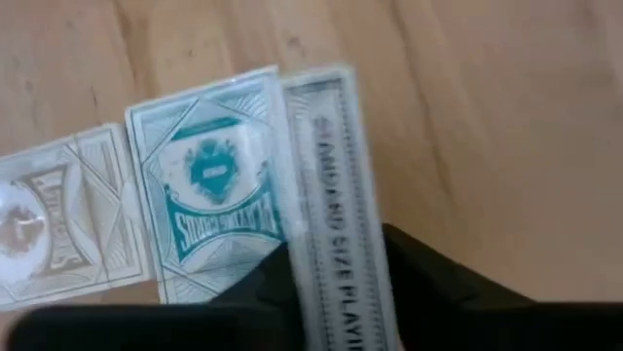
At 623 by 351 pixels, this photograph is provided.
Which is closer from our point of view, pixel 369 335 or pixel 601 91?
pixel 369 335

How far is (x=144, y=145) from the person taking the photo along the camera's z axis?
0.119 meters

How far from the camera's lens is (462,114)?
0.119m

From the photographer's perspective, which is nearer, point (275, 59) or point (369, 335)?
point (369, 335)

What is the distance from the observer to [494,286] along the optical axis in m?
0.063

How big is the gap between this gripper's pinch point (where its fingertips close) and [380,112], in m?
0.050

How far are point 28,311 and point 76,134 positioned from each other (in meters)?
0.086

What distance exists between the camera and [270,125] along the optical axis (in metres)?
0.109

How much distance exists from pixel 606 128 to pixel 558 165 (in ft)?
0.067

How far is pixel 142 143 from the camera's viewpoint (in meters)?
0.119

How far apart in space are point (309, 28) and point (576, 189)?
11.8 centimetres

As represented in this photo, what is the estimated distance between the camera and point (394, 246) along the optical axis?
0.287 ft

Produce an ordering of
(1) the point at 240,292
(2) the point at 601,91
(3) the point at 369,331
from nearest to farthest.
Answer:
(1) the point at 240,292
(3) the point at 369,331
(2) the point at 601,91

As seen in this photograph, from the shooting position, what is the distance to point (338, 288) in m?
0.083

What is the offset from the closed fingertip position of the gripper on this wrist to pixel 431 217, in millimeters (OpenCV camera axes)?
(35, -4, 11)

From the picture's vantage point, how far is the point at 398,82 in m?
0.123

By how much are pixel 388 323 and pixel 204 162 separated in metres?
0.080

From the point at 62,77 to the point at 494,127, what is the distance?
0.624ft

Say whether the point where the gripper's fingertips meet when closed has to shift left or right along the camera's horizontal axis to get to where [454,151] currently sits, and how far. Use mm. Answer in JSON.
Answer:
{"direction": "right", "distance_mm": 43}

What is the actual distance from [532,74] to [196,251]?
5.50 inches

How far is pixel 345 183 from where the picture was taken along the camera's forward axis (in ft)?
0.281

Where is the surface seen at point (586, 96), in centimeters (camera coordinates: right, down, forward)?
(9.8, -3.0, 11.2)

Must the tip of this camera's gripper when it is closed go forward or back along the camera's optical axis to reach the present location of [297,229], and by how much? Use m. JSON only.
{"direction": "back", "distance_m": 0.024}

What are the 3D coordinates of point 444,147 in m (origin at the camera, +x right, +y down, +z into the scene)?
(0.050, -0.012, 0.120)

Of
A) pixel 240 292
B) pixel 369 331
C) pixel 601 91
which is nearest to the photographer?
pixel 240 292

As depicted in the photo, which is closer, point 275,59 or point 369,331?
point 369,331

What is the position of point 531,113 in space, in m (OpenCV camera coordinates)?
(0.080, -0.024, 0.115)
